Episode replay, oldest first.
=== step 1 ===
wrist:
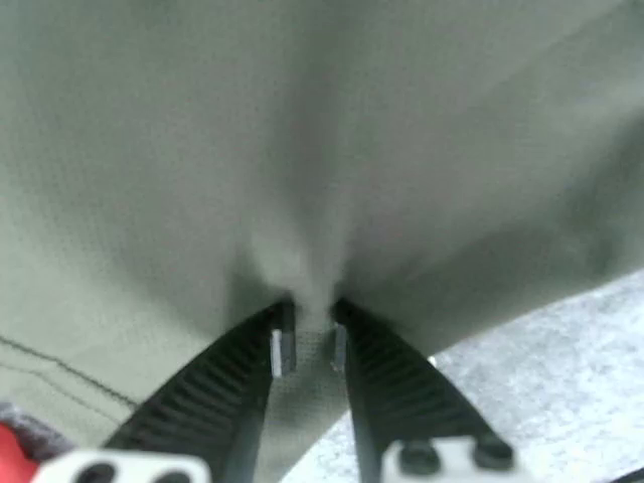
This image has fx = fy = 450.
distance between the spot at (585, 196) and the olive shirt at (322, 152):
6 centimeters
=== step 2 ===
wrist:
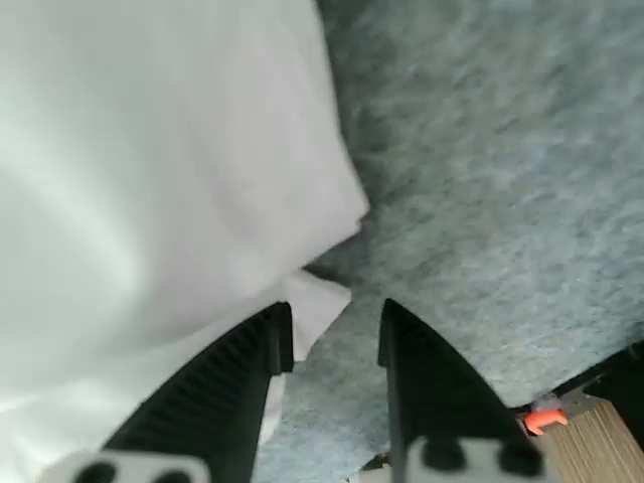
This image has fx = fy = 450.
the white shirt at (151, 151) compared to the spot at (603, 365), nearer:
the white shirt at (151, 151)
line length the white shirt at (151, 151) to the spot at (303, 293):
6 centimeters
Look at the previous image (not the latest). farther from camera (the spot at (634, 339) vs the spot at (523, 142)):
the spot at (634, 339)
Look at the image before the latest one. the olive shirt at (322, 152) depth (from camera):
9 centimeters
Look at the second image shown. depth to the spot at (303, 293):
14 centimeters
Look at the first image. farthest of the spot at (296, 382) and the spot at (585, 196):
the spot at (296, 382)
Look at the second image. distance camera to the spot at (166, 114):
9 centimeters
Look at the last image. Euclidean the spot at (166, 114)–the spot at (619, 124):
11 centimeters
